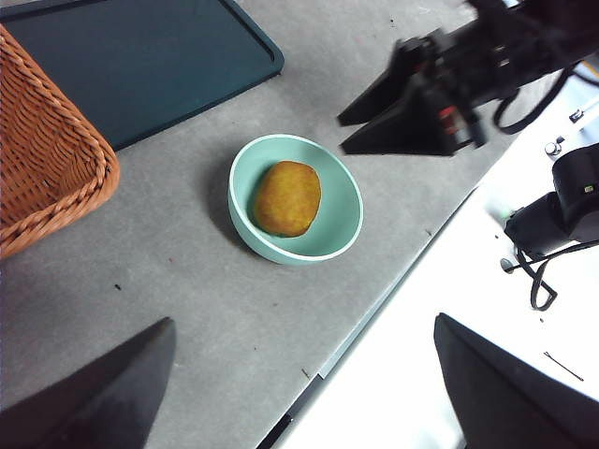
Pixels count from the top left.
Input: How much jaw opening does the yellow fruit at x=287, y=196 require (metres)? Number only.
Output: 0.05
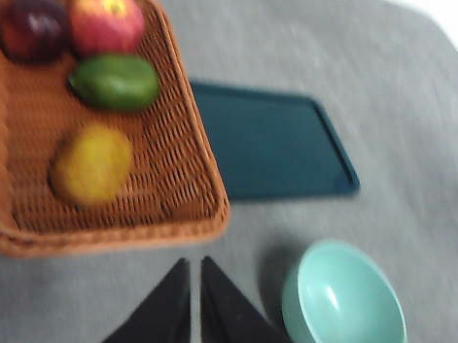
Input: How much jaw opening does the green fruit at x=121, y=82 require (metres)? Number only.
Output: 0.05
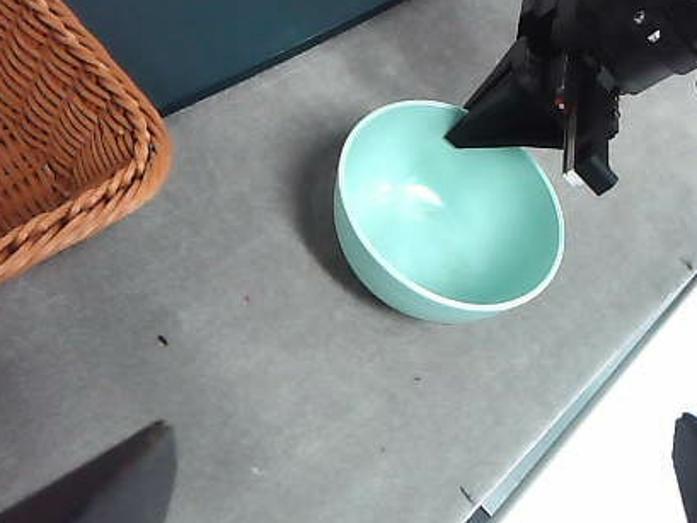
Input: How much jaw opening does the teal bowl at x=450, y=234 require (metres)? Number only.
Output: 0.12
